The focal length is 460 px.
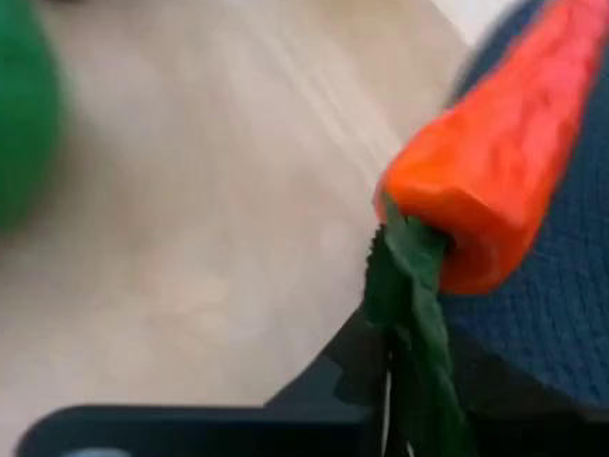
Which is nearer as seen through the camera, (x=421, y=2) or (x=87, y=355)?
(x=87, y=355)

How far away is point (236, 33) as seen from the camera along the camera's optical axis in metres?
0.18

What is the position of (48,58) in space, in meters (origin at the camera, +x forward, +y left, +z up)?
(0.129, 0.069, 0.046)

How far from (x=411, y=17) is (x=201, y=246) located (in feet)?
0.42

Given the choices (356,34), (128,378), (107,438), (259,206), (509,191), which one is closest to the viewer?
(107,438)

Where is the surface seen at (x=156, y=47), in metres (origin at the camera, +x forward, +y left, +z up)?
(0.182, 0.057, 0.070)

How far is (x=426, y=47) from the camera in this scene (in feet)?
0.58

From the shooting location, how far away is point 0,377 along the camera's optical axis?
0.13 meters

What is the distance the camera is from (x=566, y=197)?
0.459 feet

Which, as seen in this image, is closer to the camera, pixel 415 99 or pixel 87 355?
pixel 87 355

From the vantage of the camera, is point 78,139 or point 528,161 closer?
point 528,161

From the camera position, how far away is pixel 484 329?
4.81 inches

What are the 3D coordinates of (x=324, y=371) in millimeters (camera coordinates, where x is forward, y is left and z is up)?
(67, -3, -21)

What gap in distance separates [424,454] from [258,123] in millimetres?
121

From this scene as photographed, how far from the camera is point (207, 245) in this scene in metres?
0.14

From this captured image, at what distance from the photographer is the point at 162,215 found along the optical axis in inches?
5.77

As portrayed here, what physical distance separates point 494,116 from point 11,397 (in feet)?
0.47

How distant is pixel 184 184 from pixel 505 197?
0.10 metres

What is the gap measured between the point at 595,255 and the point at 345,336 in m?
0.10

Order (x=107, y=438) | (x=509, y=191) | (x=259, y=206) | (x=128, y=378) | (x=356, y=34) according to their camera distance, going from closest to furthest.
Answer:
(x=107, y=438) < (x=509, y=191) < (x=128, y=378) < (x=259, y=206) < (x=356, y=34)

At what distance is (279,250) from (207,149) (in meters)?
0.05

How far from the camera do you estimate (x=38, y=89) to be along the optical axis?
0.12m

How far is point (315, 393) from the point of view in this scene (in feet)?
0.20
